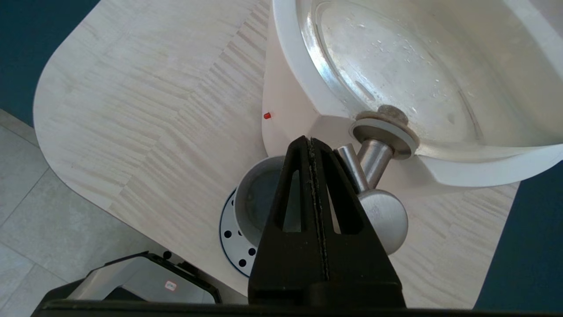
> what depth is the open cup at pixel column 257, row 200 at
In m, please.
0.209
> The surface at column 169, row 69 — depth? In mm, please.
382
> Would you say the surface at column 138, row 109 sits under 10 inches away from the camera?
no
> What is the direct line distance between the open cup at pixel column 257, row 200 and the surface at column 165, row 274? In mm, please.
754
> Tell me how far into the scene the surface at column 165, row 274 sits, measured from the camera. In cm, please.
82.0
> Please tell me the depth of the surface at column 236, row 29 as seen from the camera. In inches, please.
15.9
